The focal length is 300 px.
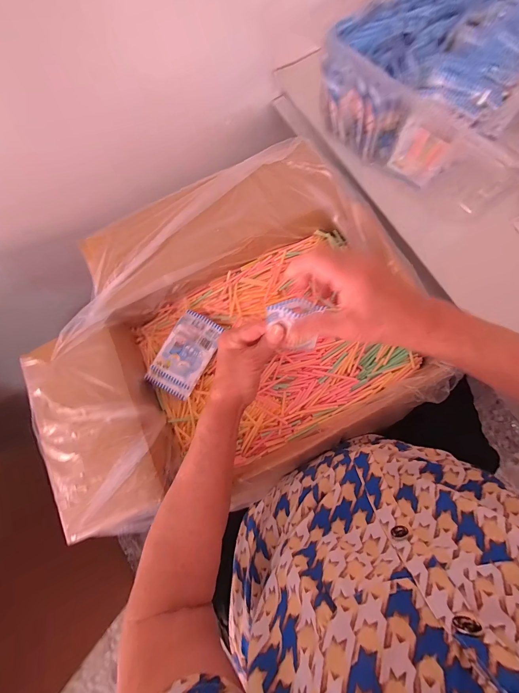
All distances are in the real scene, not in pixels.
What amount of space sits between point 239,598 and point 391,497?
20.7cm

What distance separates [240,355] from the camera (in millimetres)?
346

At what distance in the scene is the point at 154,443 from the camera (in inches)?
14.70

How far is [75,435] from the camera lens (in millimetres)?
355

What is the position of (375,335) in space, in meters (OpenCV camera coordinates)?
(0.104, -0.010, 0.268)

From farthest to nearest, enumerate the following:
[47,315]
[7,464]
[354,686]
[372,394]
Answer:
1. [47,315]
2. [7,464]
3. [372,394]
4. [354,686]

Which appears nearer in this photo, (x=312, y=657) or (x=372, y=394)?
(x=312, y=657)

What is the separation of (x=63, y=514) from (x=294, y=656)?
290 mm

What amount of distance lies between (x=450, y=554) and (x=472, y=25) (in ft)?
2.003

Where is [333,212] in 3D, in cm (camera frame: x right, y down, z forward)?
(10.7, -19.3, 43.2)

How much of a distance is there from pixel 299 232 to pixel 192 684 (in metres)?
0.483

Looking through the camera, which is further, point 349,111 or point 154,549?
point 349,111

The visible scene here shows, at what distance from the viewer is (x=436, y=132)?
0.400m

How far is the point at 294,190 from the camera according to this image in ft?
1.389

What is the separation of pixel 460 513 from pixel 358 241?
0.351 meters

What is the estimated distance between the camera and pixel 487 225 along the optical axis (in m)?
0.432

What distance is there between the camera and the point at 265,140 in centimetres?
57.4

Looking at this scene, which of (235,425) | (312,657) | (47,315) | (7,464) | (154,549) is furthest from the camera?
(47,315)

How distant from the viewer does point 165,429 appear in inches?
16.62

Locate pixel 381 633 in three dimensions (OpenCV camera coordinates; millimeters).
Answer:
(76, 177, 185)

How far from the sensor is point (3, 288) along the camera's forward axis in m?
0.850

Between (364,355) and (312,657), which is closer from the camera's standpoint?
(312,657)

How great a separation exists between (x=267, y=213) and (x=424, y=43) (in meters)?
0.285
